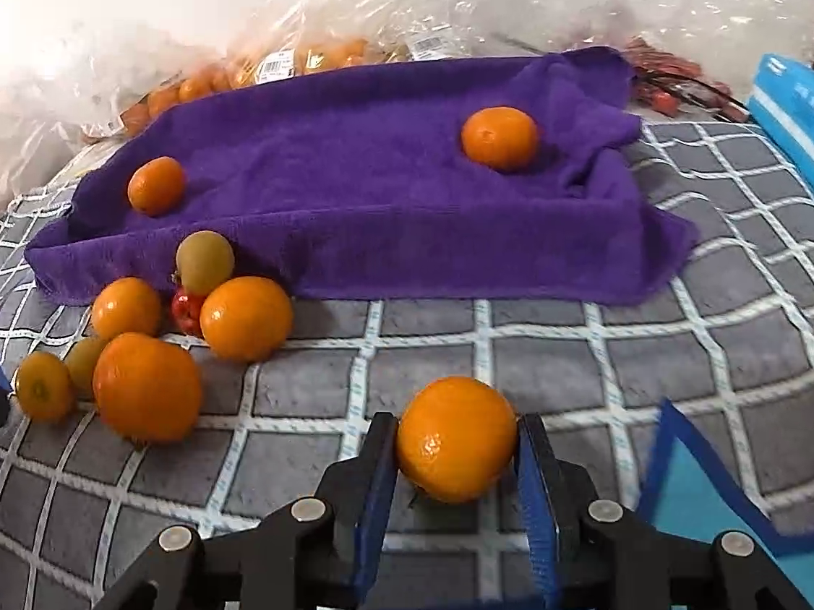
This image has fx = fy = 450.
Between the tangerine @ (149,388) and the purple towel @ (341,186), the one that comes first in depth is the tangerine.
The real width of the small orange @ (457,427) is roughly 1.1 inches.
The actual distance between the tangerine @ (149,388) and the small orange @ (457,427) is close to 3.9 inches.
